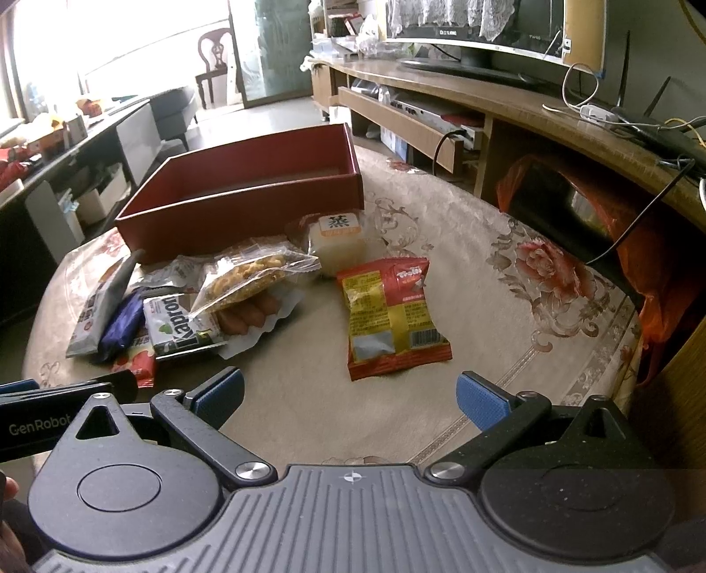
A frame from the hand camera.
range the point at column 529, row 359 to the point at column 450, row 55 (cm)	100.6
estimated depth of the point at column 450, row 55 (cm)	79.9
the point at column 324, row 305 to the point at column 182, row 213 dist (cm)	18.1
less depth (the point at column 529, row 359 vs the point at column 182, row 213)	point at column 529, row 359
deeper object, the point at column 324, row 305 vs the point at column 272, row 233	point at column 272, row 233
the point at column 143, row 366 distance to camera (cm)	21.3
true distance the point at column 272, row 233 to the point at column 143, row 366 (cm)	18.7
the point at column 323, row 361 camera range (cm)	24.2
